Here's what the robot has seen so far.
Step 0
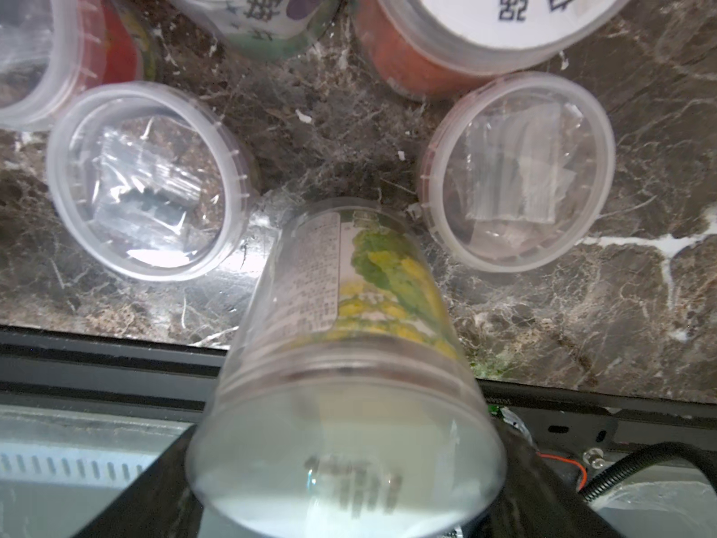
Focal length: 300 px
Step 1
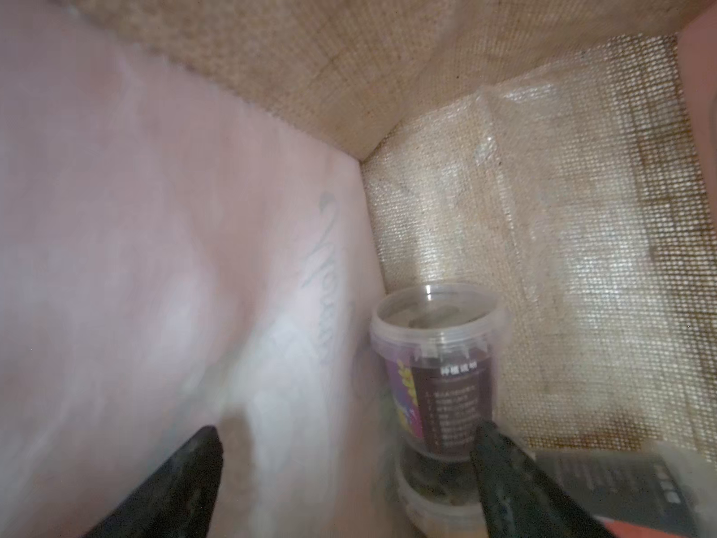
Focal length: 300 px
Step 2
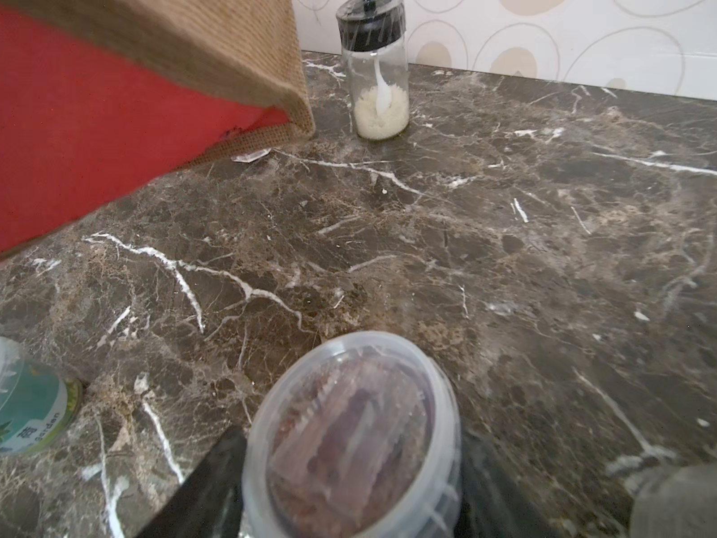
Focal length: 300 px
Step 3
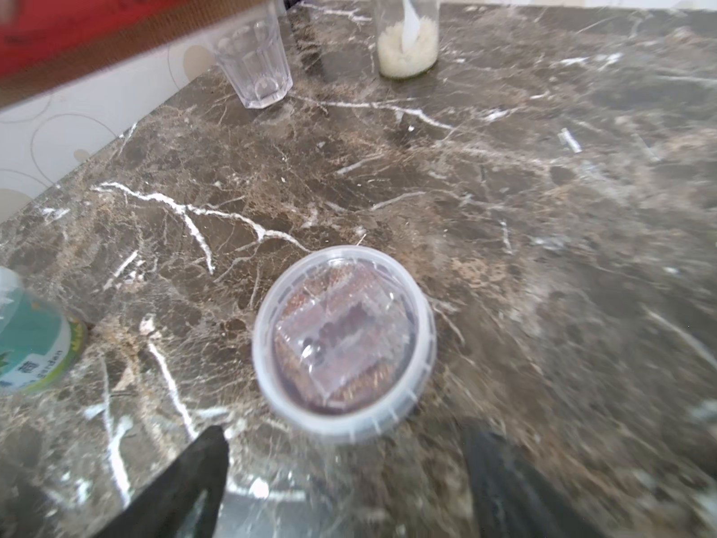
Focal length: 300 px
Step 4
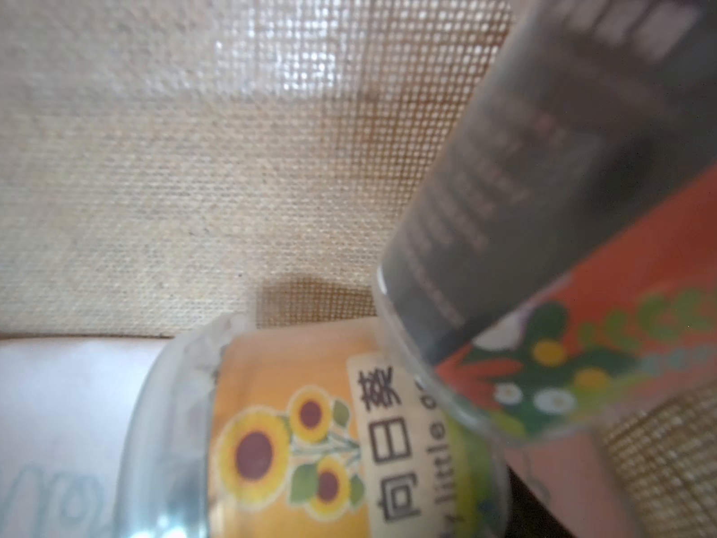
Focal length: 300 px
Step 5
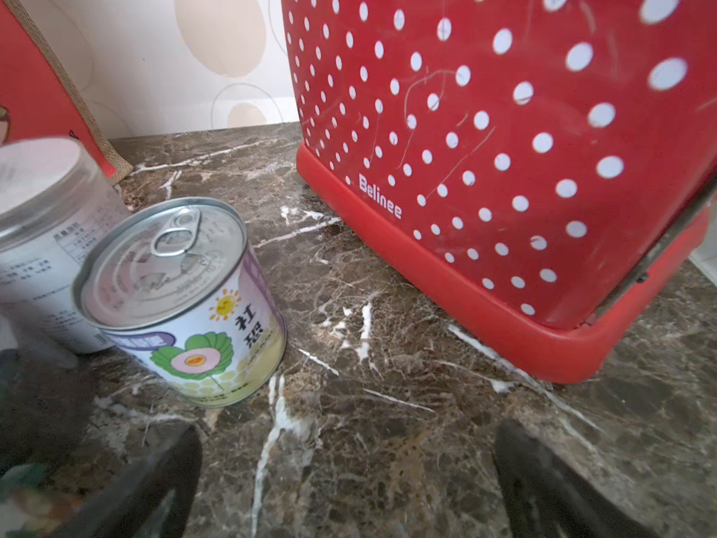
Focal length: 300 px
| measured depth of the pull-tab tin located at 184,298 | 11.8 cm. |
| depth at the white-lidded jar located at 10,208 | 12.8 cm. |
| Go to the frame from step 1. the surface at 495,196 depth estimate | 16.6 cm. |
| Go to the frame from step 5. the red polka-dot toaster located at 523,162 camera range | 11.2 cm. |
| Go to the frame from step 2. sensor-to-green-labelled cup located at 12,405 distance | 18.2 cm. |
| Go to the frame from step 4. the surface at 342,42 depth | 6.7 cm. |
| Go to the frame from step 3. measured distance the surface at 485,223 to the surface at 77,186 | 44.0 cm. |
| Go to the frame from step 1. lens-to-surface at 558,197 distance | 15.5 cm. |
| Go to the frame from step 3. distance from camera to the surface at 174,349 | 19.6 cm. |
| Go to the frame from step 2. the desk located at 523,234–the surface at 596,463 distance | 14.5 cm. |
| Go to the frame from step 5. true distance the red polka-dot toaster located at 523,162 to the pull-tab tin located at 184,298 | 13.9 cm. |
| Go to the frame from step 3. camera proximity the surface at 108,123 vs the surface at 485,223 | The surface at 485,223. |
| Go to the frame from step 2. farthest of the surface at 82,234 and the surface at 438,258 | The surface at 82,234. |
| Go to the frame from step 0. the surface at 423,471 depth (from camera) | 7.0 cm. |
